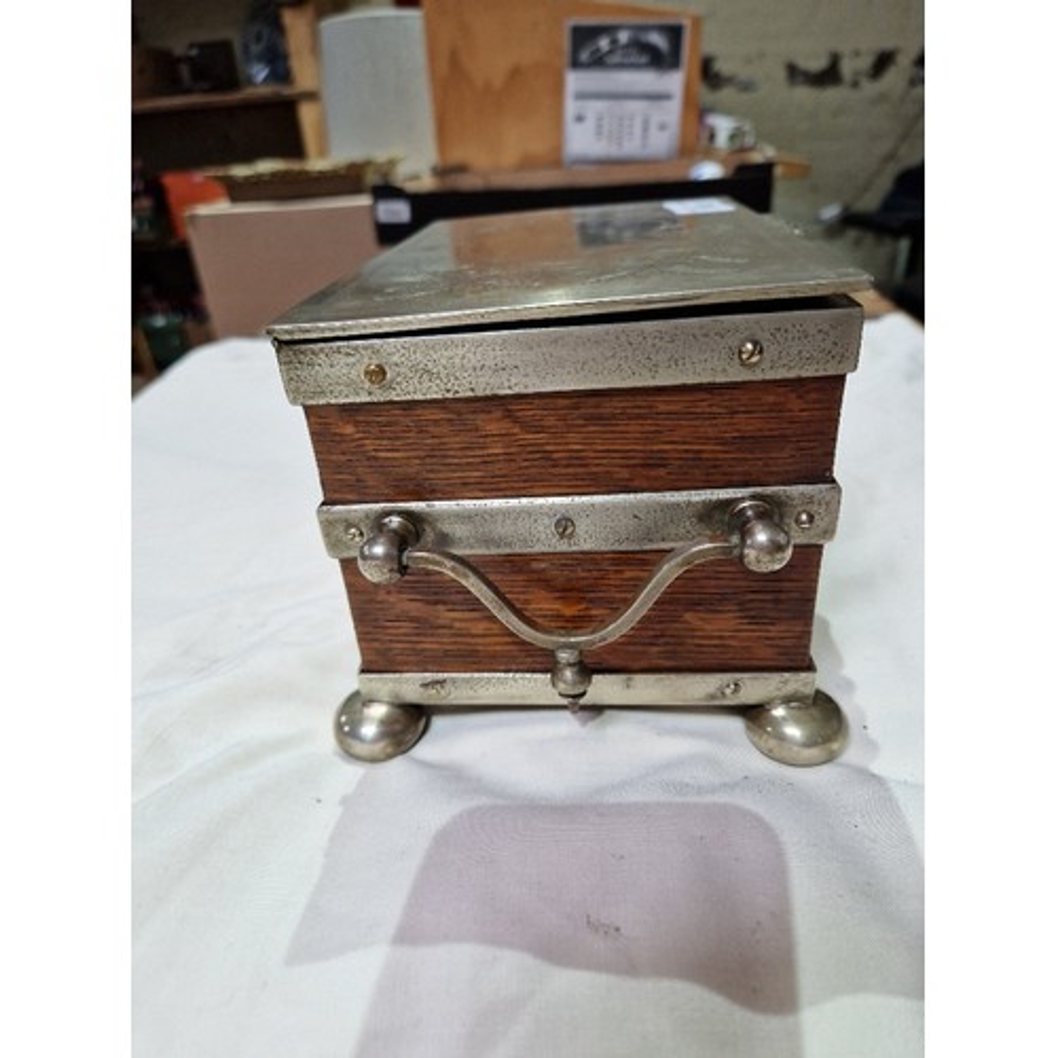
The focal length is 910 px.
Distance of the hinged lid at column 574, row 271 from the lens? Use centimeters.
24.7 centimetres
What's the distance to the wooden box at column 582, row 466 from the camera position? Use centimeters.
23.7 centimetres
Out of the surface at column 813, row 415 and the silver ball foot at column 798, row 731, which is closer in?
the surface at column 813, row 415
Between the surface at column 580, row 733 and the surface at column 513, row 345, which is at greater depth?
the surface at column 580, row 733
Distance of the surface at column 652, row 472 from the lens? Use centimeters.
23.7 centimetres
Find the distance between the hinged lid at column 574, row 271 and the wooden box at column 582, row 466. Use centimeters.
5.4 centimetres
